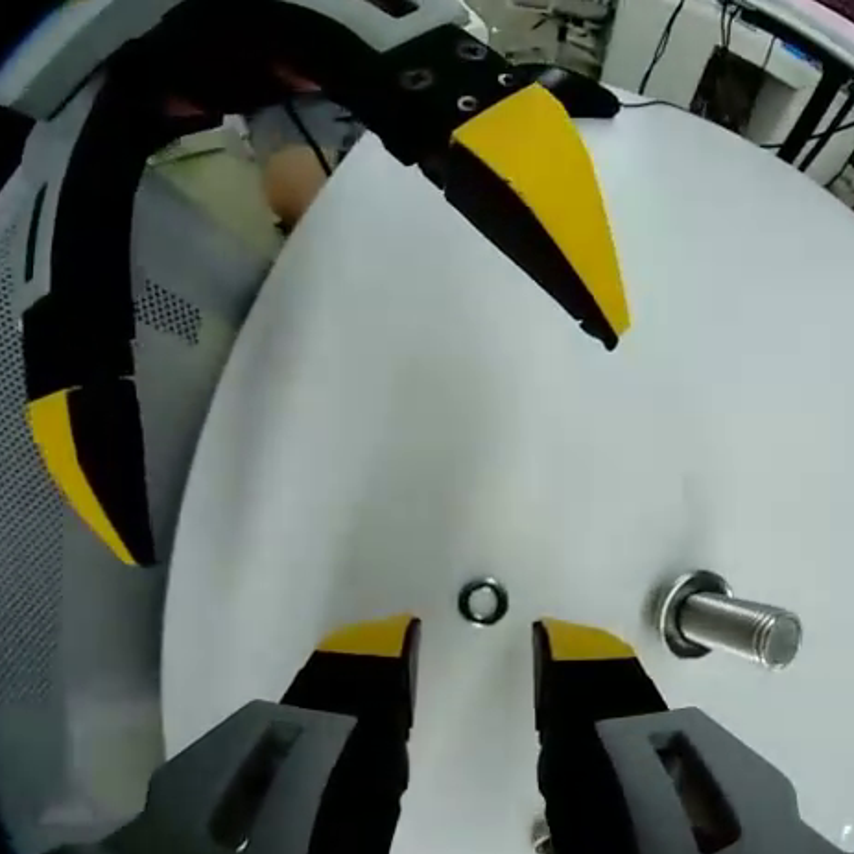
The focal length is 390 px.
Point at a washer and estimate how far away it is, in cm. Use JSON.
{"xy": [484, 602], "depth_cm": 14.3}
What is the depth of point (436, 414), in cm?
16.0
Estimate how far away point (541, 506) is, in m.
0.150
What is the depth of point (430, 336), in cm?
16.7
